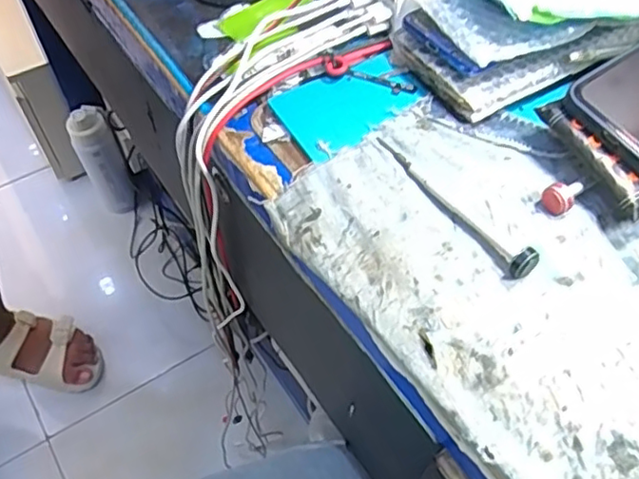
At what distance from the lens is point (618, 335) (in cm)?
31.3

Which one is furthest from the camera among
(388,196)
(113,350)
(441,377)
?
(113,350)

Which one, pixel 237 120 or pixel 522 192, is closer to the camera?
pixel 522 192

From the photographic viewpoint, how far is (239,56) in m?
0.432

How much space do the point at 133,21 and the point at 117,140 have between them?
78.6cm

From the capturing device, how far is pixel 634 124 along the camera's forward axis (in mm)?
346

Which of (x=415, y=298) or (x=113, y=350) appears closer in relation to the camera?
(x=415, y=298)

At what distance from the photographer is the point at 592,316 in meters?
0.320

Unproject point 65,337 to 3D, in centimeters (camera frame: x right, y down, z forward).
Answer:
(-48.3, 18.7, 116.3)

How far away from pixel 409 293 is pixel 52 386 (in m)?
0.991

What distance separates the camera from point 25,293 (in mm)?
1460

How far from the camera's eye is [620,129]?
13.65 inches

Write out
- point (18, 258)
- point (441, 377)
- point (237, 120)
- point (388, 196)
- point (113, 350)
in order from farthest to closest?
1. point (18, 258)
2. point (113, 350)
3. point (237, 120)
4. point (388, 196)
5. point (441, 377)

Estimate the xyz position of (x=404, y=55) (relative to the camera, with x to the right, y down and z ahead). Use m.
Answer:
(0.060, -0.129, 0.430)

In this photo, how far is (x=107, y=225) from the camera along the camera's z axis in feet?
4.699

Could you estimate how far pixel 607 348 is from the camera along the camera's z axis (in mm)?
310

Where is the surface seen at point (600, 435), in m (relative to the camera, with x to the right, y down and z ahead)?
(0.130, 0.091, 0.283)

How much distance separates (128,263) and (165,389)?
398 millimetres

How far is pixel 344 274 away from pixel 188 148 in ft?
0.534

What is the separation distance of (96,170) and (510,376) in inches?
45.91

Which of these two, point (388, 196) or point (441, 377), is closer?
point (441, 377)

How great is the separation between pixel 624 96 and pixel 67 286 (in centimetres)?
136.0

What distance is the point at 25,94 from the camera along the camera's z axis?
4.056ft
